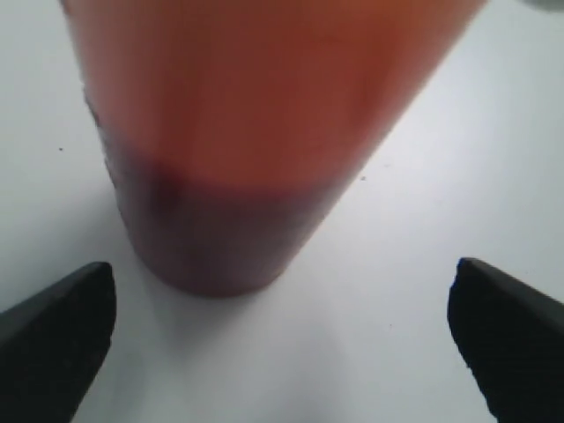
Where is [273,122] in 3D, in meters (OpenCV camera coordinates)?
(-0.001, -0.011, 0.065)

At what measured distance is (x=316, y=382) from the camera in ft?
0.500

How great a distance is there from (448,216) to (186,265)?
121 mm

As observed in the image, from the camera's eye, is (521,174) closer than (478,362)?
No

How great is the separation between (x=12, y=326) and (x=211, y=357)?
0.275 ft

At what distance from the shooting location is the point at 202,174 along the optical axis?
0.263ft

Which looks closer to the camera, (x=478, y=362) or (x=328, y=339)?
(x=478, y=362)

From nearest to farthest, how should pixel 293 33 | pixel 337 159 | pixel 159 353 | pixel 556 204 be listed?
pixel 293 33 → pixel 337 159 → pixel 159 353 → pixel 556 204

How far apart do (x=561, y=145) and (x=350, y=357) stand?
162 millimetres

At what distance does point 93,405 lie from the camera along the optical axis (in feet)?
0.445

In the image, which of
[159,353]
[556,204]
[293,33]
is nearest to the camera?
[293,33]

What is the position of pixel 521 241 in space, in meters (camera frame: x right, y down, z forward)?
(0.108, 0.022, 0.196)

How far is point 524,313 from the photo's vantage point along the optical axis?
8.3 centimetres

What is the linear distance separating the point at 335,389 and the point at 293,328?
2.5 cm

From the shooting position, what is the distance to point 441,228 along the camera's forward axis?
0.190 metres

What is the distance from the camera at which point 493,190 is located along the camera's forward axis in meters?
0.205

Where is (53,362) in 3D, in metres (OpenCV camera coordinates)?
(-0.042, 0.032, 0.081)

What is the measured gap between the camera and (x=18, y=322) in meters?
0.076

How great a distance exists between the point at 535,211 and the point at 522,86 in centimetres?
7.7

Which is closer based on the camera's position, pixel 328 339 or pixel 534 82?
pixel 328 339

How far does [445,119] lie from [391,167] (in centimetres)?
4.5

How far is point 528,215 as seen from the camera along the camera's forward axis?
0.665 feet

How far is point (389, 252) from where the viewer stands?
180 millimetres
